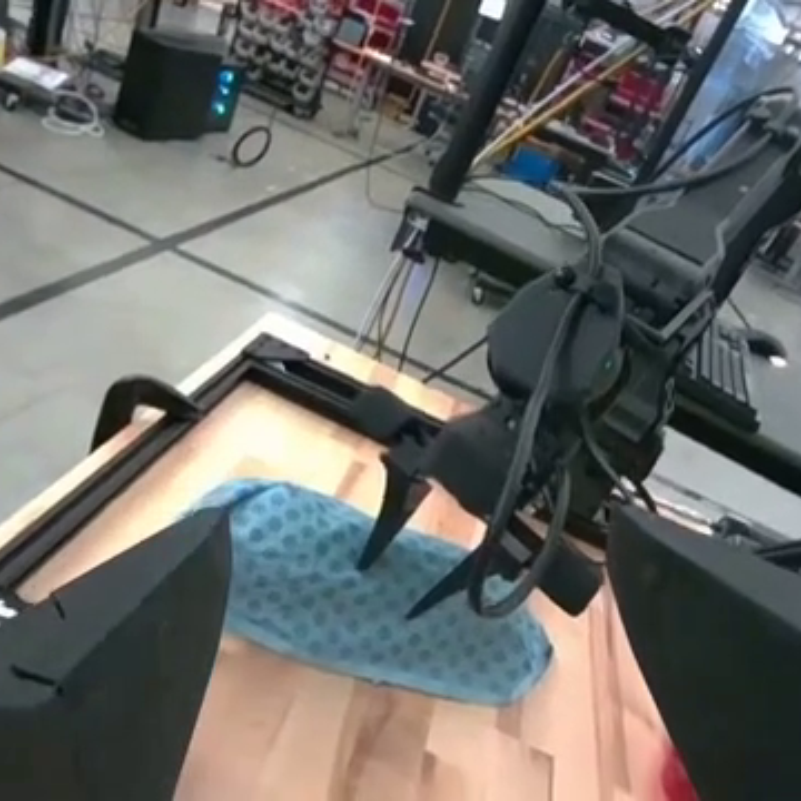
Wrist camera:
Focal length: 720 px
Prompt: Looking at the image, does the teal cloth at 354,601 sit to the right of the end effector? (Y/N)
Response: N

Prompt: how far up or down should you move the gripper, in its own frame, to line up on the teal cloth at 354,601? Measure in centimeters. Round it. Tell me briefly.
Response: Jog 23 centimeters down.

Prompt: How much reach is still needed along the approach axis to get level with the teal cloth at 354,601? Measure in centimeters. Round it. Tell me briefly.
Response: Something like 31 centimeters.

